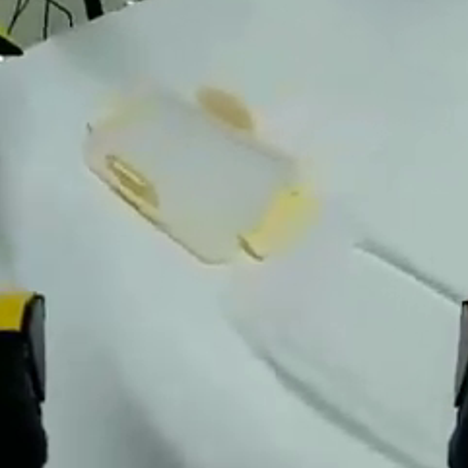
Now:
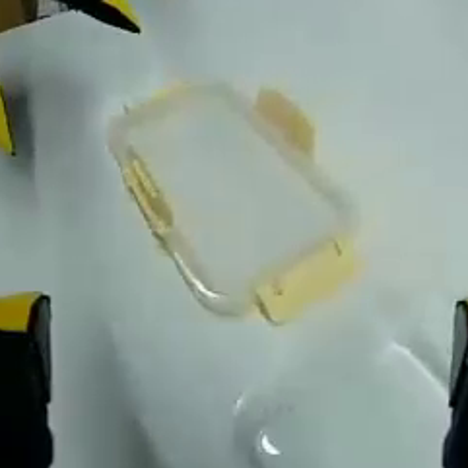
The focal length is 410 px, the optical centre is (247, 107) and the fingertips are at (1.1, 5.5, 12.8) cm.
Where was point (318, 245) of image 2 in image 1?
[278, 195]
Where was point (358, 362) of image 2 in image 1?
[332, 269]
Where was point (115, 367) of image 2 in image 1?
[122, 351]
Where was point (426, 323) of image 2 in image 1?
[382, 234]
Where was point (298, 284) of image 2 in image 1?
[270, 224]
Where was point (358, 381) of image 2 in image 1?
[336, 283]
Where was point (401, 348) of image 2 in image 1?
[362, 252]
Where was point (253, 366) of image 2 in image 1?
[248, 294]
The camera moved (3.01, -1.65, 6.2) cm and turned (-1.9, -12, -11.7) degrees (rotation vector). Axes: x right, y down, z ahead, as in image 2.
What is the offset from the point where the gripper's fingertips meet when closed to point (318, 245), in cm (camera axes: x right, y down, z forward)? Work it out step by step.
Same point in image 1: (278, 195)
Lens distortion: too large to triangulate
Estimated depth ~ 23.0 cm
Right of the camera ~ 4.1 cm
Down from the camera ~ 8.1 cm
Offset = (right, down, depth) - fingertips = (4.1, 8.1, 23.0) - (1.1, 5.5, 12.8) = (3.0, 2.6, 10.2) cm
Would the fingertips close on that exact spot? no
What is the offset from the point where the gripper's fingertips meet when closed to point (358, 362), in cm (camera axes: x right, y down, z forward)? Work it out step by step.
Same point in image 1: (332, 269)
Lens distortion: too large to triangulate
Estimated depth ~ 17.5 cm
Right of the camera ~ 5.6 cm
Down from the camera ~ 13.0 cm
Offset = (right, down, depth) - fingertips = (5.6, 13.0, 17.5) - (1.1, 5.5, 12.8) = (4.5, 7.5, 4.7) cm
Would the fingertips close on that exact spot? no
